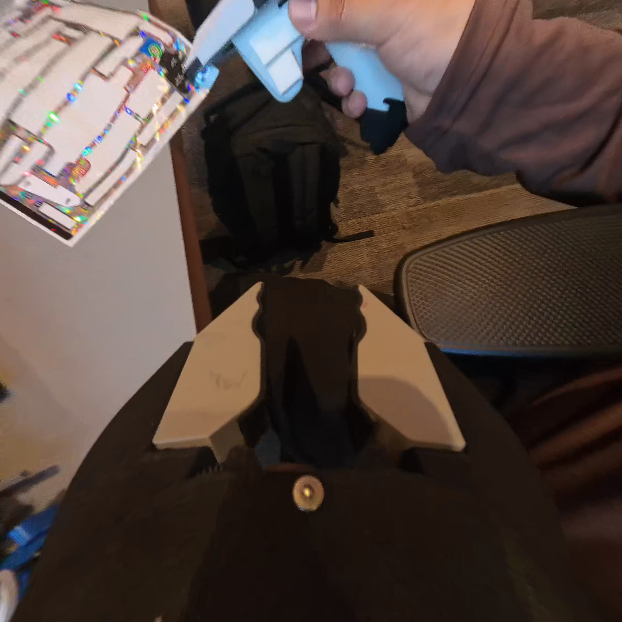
> what is distance of the point at (29, 247) to the camera
The point at (29, 247) sits 6.4 in from the camera.
> Depth to the point at (0, 110), please.
From the viewpoint of this photo, the point at (0, 110) is 6.7 in away.
> From where this photo was taken, how far away is the point at (616, 402)?
Seen from the camera, the point at (616, 402) lies at a depth of 7.0 in.
> Using depth, how far is the point at (0, 110) from the point at (29, 247)?
From the point at (0, 110) to the point at (29, 247) it is 3.8 in.
> Would you say the point at (272, 111) sits under 10 in away from the camera? (Y/N)
N
> Please estimate how far the point at (599, 356) lies from the point at (593, 526).
The point at (599, 356) and the point at (593, 526) are 3.6 in apart.
> Tell me the distance from the camera to the point at (599, 356).
From the viewpoint of this photo, the point at (599, 356) is 5.9 in away.
